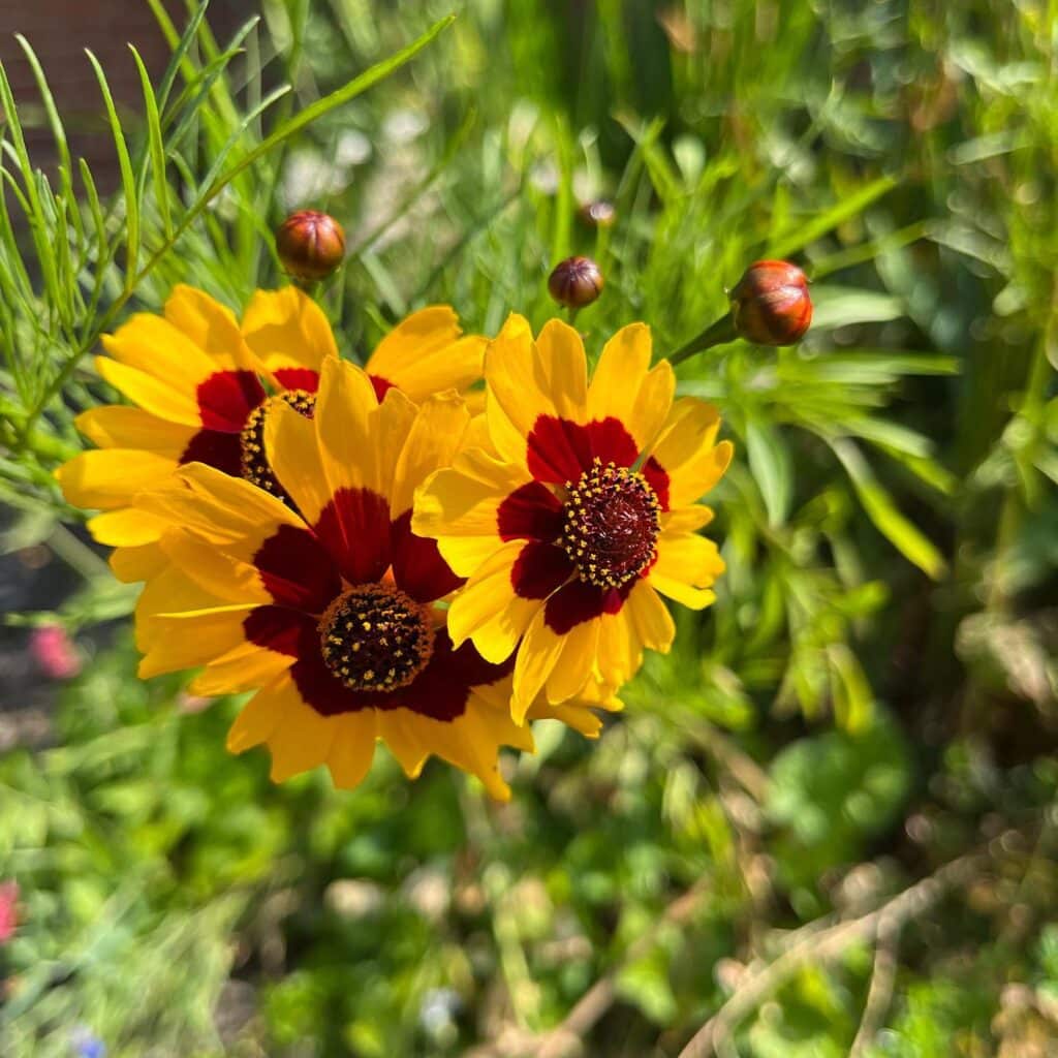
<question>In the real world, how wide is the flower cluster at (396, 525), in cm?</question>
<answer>About 6.1 cm.</answer>
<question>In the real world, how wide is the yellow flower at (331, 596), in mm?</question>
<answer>About 40 mm.</answer>
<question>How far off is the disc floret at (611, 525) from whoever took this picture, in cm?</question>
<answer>About 13.4 cm.</answer>
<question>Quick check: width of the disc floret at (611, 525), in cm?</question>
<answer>About 0.9 cm.</answer>
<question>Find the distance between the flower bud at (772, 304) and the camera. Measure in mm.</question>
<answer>About 134 mm.</answer>
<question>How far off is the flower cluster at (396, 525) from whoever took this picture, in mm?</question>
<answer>About 135 mm.</answer>
